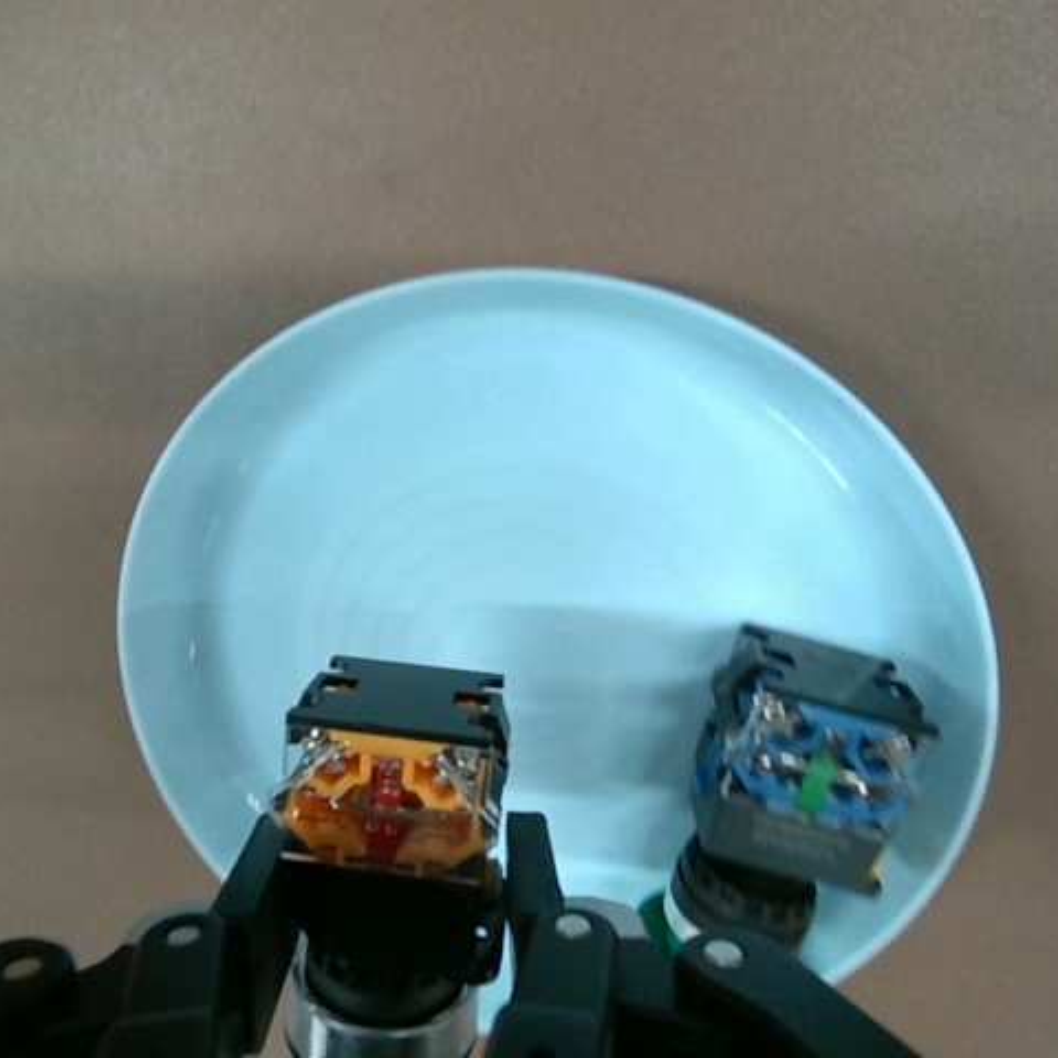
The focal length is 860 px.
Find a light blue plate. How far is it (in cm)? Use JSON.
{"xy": [545, 479], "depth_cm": 17.9}
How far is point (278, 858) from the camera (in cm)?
14.2
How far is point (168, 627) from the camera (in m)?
0.202
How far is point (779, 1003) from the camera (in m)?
0.098
